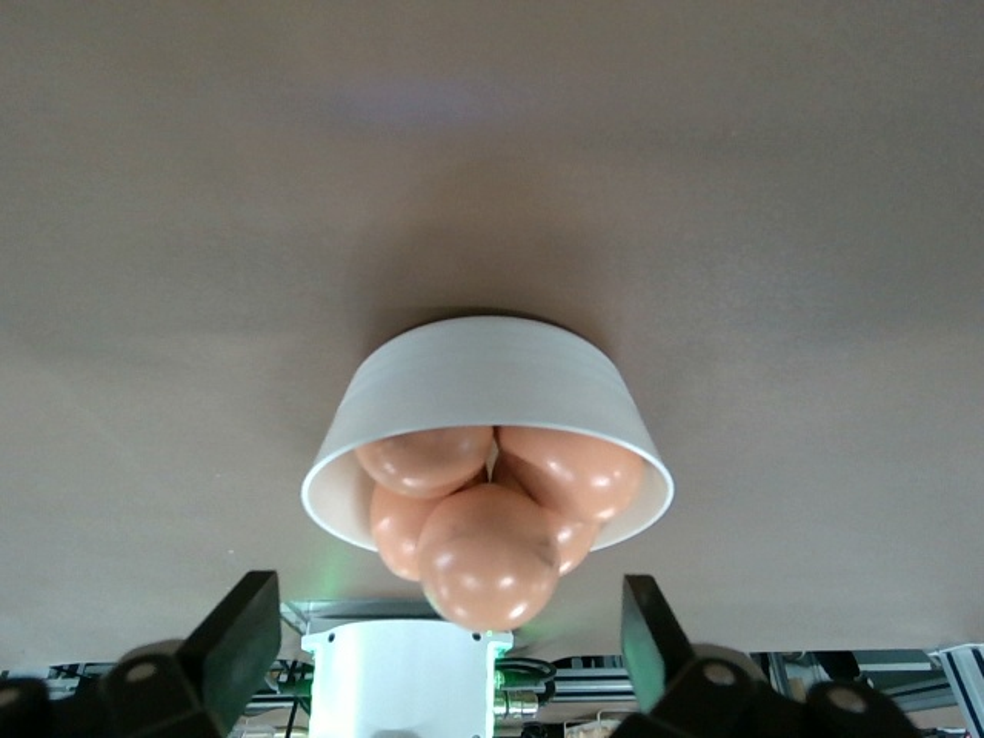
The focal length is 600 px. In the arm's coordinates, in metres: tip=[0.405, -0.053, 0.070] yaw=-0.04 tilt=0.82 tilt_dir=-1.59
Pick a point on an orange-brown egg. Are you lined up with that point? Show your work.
Orange-brown egg: at (489, 572)
Where the gripper would land if it went straight down: (456, 587)
Offset right in the image ≈ 0.010 m
Offset up in the image ≈ 0.006 m
Image right, in the arm's axes = (cos(yaw), sin(yaw)) = (cos(-0.04), sin(-0.04)) = (0.999, -0.040)
Image up, in the arm's axes = (-sin(yaw), cos(yaw)) = (0.040, 0.999)
Move = offset right × image right + offset up × image up = 0.010 × (0.999, -0.040) + 0.006 × (0.040, 0.999) = (0.010, 0.006) m
New position = tip + move = (0.405, -0.053) + (0.010, 0.006) = (0.415, -0.047) m
Distance to move = √(0.010² + 0.006²) = 0.012 m
Lined up (within 0.02 m)? 0.012 < 0.02, so yes
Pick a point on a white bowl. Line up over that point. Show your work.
White bowl: at (463, 369)
Where the gripper would land if it went straight down: (456, 587)
Offset right in the image ≈ 0.004 m
Offset up in the image ≈ 0.039 m
Image right, in the arm's axes = (cos(yaw), sin(yaw)) = (cos(-0.04), sin(-0.04)) = (0.999, -0.040)
Image up, in the arm's axes = (-sin(yaw), cos(yaw)) = (0.040, 0.999)
Move = offset right × image right + offset up × image up = 0.004 × (0.999, -0.040) + 0.039 × (0.040, 0.999) = (0.006, 0.039) m
New position = tip + move = (0.405, -0.053) + (0.006, 0.039) = (0.411, -0.014) m
Distance to move = √(0.006² + 0.039²) = 0.039 m
Lined up to begin with (within 0.02 m)? 0.039 ≥ 0.02, so no
